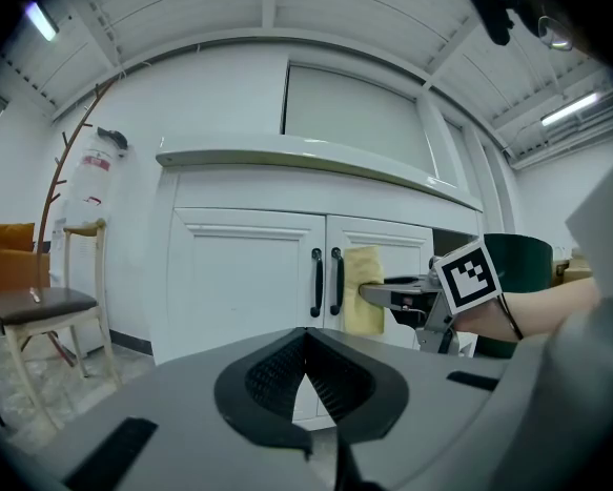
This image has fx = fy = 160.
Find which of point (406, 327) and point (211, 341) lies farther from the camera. point (406, 327)
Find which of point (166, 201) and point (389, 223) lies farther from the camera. point (389, 223)
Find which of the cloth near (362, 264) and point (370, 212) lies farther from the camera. point (370, 212)
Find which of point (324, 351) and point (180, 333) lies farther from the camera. point (180, 333)
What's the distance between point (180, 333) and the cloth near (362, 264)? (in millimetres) 353
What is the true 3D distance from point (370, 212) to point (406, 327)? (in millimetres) 279
